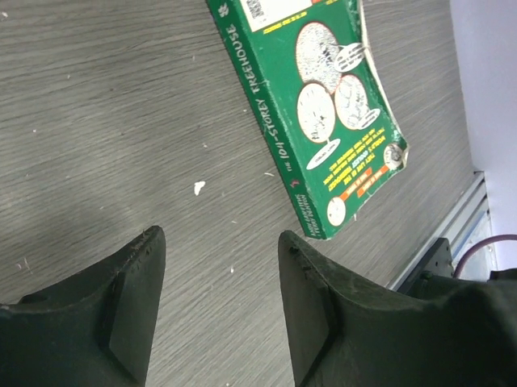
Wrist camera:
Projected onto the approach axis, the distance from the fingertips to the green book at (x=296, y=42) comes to 6 inches.
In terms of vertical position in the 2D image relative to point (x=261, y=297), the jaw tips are further up.
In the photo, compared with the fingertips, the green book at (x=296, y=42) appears higher.
